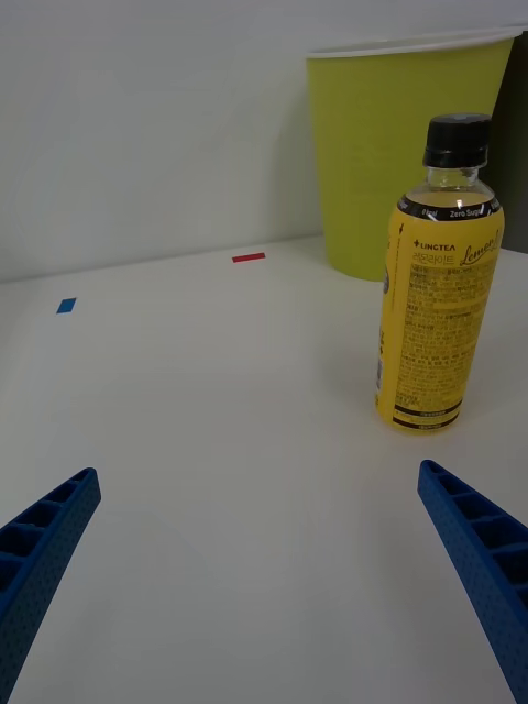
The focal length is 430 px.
> Range to the spot at pixel [183, 476] in inches? Just the number.
12.2
> Range to the spot at pixel [172, 600] in inches? Just the number.
9.3
> Range to the spot at pixel [288, 348] in inches? Just the number.
16.8
> Range to the spot at pixel [427, 428] in inches? Just the number.
12.2
> Range to the spot at pixel [303, 151] in inches? Just the number.
22.4
> Range to the spot at pixel [442, 205] in inches? Just the number.
8.9
